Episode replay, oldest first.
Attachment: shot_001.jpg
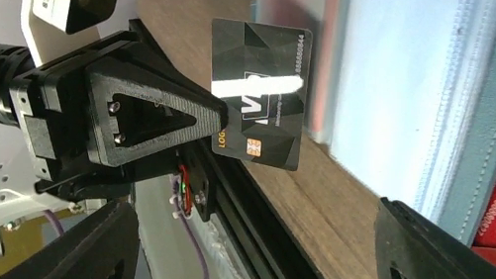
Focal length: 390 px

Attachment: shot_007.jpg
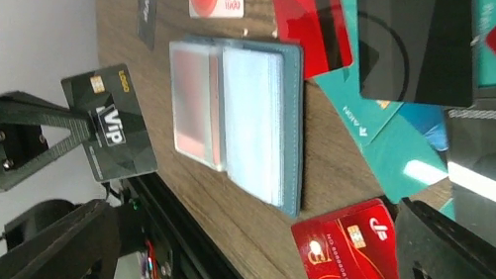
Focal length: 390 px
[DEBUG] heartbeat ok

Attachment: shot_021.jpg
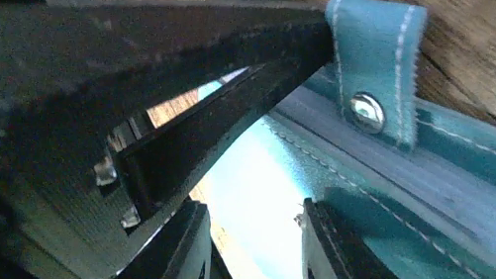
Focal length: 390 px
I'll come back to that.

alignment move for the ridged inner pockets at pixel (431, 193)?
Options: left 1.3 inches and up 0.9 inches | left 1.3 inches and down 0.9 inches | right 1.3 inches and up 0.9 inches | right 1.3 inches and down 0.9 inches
right 1.3 inches and up 0.9 inches
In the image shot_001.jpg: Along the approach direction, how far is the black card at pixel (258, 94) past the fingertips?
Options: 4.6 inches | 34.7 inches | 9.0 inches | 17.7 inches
4.6 inches
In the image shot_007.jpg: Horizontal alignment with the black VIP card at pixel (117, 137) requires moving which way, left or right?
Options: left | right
left
